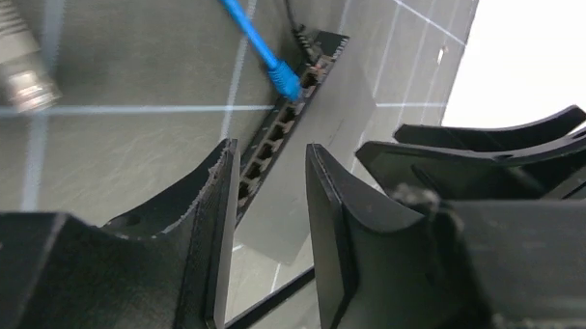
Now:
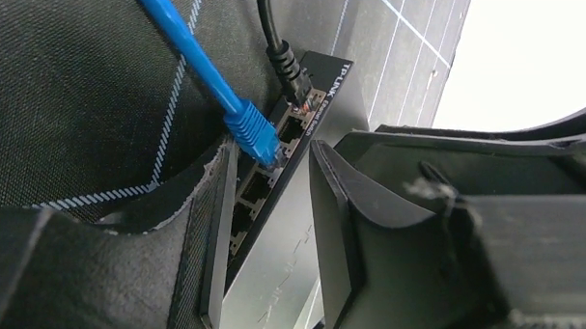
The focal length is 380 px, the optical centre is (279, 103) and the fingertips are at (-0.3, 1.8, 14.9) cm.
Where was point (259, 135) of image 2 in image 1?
[289, 81]
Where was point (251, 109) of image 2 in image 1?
[283, 65]
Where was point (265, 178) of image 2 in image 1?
[292, 109]
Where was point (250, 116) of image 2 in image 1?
[283, 69]
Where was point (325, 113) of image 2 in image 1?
[331, 70]
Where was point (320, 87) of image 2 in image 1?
[328, 53]
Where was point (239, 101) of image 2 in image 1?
[276, 60]
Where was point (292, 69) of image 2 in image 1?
[307, 42]
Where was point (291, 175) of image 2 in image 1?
[309, 108]
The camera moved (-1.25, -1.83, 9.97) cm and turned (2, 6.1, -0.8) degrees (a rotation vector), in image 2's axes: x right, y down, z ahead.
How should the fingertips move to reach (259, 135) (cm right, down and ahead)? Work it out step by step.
In image 1: (289, 81)
Lens distortion: small
Corrected for the turn = (289, 81) rotated by (-2, -6.1, 0.8) degrees = (249, 94)
Shift in y = 94 - 135 = -41 px
Pixels from centre = 94 - 103 = -9 px
Depth = (focal length * move down - pixels from centre * move ahead) / shift = (380 * (-1.83) - (-9) * 9.97) / (-41) = (-695.4 - (-89.73)) / (-41) = -605.67 / (-41) = 14.8 cm
Right of the camera = (x - centre x) * depth / focal length = (259 - 279) * 14.8 / 380 = -0.8 cm
Down from the camera = (y - centre y) * depth / focal length = (135 - 103) * 14.8 / 380 = 1.2 cm
From the fingertips = (right, down, depth) - fingertips = (-0.8, 1.2, 14.8) - (-0.3, 1.8, 14.9) = (-0.5, -0.6, -0.1) cm
Would the fingertips close on that exact spot? yes
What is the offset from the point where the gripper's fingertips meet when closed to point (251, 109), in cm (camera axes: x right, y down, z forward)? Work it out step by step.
In image 1: (283, 65)
Lens distortion: small
Corrected for the turn = (283, 65) rotated by (-2, -6.1, 0.8) degrees = (243, 78)
Shift in y = 78 - 109 = -31 px
Pixels from centre = 78 - 103 = -25 px
Depth = (focal length * move down - pixels from centre * move ahead) / shift = (380 * (-1.83) - (-25) * 9.97) / (-31) = (-695.4 - (-249.25)) / (-31) = -446.15 / (-31) = 14.4 cm
Right of the camera = (x - centre x) * depth / focal length = (251 - 279) * 14.4 / 380 = -1.1 cm
Down from the camera = (y - centre y) * depth / focal length = (109 - 103) * 14.4 / 380 = 0.2 cm
From the fingertips = (right, down, depth) - fingertips = (-1.1, 0.2, 14.4) - (-0.3, 1.8, 14.9) = (-0.8, -1.6, -0.5) cm
Would the fingertips close on that exact spot? maybe
